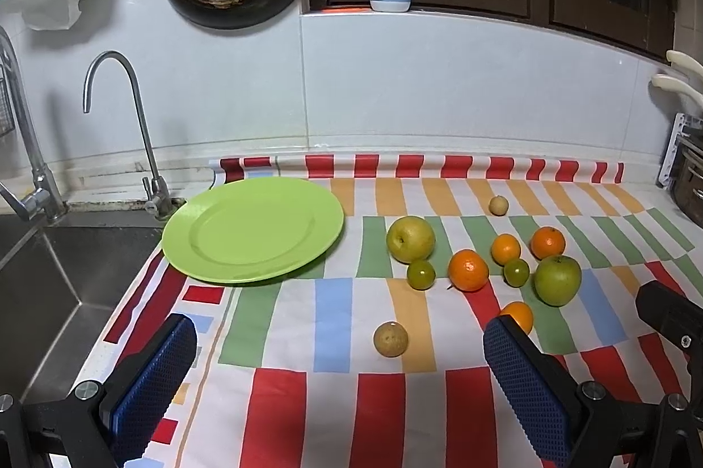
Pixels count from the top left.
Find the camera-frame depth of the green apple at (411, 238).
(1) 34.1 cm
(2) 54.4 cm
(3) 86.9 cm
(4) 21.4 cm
(1)
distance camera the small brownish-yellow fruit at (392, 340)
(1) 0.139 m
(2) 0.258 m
(2)
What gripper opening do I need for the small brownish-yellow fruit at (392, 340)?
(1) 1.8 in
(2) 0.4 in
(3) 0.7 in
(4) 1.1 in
(4)
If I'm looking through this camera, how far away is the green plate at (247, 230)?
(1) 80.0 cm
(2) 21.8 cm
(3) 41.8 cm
(3)
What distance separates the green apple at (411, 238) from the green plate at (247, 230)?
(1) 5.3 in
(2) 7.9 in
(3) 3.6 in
(2)
